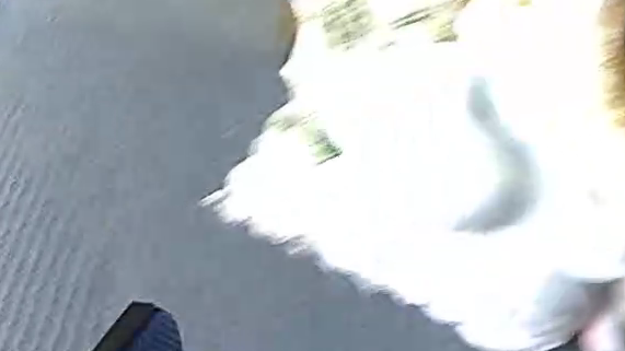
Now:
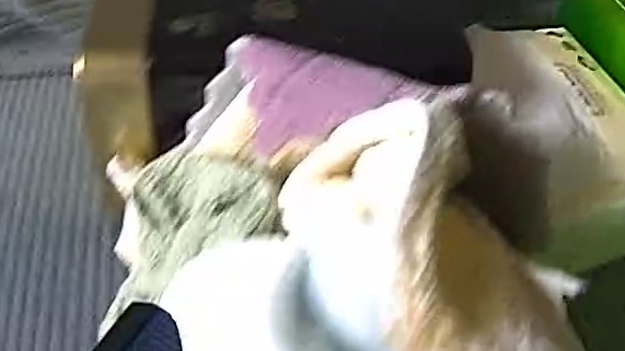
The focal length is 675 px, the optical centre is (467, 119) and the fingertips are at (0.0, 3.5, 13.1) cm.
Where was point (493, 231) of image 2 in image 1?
out of view
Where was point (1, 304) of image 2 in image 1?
[157, 113]
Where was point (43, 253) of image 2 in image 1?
[206, 73]
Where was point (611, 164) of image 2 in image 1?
out of view
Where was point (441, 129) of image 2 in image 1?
out of view
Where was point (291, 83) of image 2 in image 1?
out of view
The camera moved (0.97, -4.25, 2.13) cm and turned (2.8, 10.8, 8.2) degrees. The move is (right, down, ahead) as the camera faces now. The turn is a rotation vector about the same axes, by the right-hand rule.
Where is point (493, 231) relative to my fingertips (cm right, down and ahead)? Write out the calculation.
Match in image 1: out of view, so can't triangulate
Depth ≈ 18.9 cm
Right of the camera = (x - centre x) · depth / focal length = (493 - 467) · 18.9 / 675 = 0.7 cm
Down from the camera = (y - centre y) · depth / focal length = (231 - 119) · 18.9 / 675 = 3.1 cm
From the fingertips = (right, down, depth) - fingertips = (0.7, 3.1, 18.9) - (0.0, 3.5, 13.1) = (0.7, -0.4, 5.8) cm
Would closing now pinch that exact spot? no
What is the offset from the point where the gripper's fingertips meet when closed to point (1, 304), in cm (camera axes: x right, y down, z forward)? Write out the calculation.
Match in image 1: (157, 113)
Lens distortion: too large to triangulate
Depth ≈ 21.7 cm
Right of the camera ≈ -18.8 cm
Down from the camera ≈ 7.5 cm
From the fingertips = (right, down, depth) - fingertips = (-18.8, 7.5, 21.7) - (0.0, 3.5, 13.1) = (-18.8, 4.0, 8.6) cm
Would closing now pinch that exact spot? no
